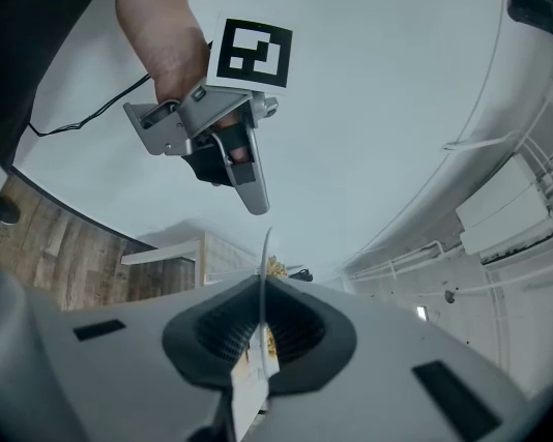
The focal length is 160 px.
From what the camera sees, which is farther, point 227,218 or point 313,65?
point 227,218

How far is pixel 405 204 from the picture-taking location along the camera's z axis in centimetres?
116.9

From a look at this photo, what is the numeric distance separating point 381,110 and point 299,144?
31.7cm

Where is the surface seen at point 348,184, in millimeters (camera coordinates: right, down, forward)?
(375, -181, 764)

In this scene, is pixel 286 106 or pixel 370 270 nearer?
pixel 286 106

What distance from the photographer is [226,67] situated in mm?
78

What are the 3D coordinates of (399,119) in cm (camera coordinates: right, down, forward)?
(47.7, -36.6, 44.0)

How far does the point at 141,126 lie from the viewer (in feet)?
0.34

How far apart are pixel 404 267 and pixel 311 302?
324.1cm

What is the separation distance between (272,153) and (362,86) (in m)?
0.36

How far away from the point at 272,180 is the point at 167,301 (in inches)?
23.66

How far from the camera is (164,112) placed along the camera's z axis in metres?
0.11

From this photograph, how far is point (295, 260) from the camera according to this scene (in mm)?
2213

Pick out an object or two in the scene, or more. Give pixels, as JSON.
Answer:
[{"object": "plate", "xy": [265, 256]}]

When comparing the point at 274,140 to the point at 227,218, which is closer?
the point at 274,140

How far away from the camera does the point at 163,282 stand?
1079 millimetres

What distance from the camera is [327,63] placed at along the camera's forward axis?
0.886 ft

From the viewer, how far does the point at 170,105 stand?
0.10 metres
